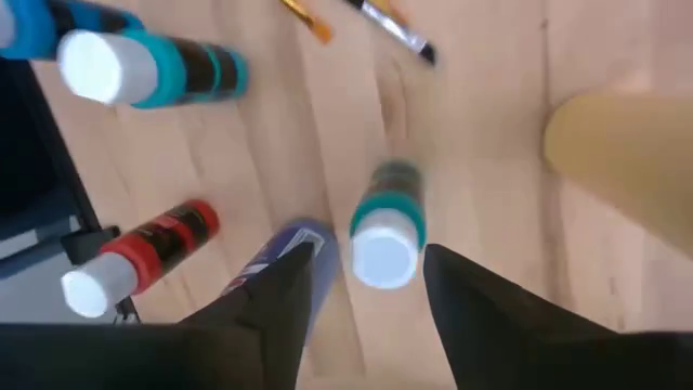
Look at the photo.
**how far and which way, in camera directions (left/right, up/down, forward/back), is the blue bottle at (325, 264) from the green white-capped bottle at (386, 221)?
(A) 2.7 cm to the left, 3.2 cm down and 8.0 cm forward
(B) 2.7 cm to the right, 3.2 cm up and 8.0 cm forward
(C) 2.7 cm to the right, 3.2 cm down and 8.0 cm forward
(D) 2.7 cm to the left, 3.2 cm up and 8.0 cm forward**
A

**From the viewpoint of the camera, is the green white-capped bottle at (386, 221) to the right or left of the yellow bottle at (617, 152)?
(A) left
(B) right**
A

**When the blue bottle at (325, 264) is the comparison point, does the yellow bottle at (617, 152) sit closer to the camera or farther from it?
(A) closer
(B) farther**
A

